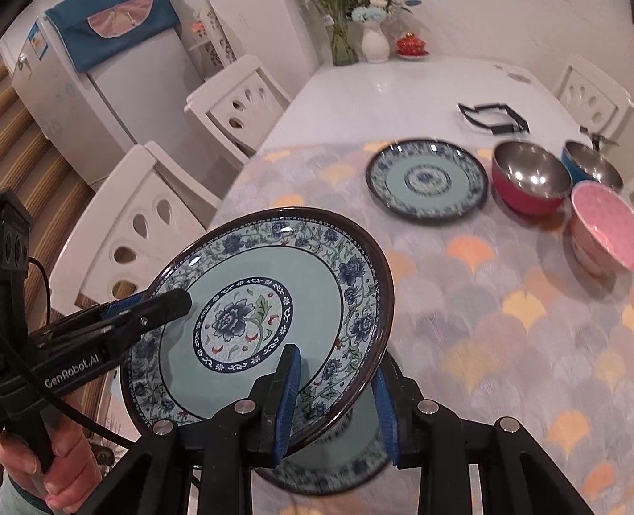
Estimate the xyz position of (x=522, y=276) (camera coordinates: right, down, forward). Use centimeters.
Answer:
(23.4, 1.6, 24.9)

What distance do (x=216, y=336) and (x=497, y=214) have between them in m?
0.349

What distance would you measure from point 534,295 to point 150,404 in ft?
1.179

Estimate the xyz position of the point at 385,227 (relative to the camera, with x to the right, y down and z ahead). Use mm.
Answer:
(85, -39, 336)

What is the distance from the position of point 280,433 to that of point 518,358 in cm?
25.6

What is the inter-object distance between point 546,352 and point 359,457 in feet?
0.709

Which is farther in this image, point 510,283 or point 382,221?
point 382,221

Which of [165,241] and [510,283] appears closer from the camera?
[510,283]

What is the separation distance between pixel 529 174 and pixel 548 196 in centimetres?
8.3

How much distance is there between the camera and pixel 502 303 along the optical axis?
9.49 inches

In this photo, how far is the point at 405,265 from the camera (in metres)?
0.300

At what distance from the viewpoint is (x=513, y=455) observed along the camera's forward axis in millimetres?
42

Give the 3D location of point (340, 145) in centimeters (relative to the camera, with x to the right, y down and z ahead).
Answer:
(4.1, -20.2, 46.5)

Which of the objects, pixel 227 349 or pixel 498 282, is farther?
pixel 498 282

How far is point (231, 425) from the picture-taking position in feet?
0.207

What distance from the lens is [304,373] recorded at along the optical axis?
11.9 centimetres

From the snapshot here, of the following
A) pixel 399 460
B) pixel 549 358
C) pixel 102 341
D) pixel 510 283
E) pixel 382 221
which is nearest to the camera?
pixel 399 460

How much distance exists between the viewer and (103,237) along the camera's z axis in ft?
1.205

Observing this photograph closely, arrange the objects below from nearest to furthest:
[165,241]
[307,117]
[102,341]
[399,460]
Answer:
[399,460], [102,341], [165,241], [307,117]

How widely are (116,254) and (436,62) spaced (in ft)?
3.413

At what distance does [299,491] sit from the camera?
175mm

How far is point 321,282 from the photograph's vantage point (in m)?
0.143

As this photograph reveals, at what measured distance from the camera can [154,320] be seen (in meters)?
0.142
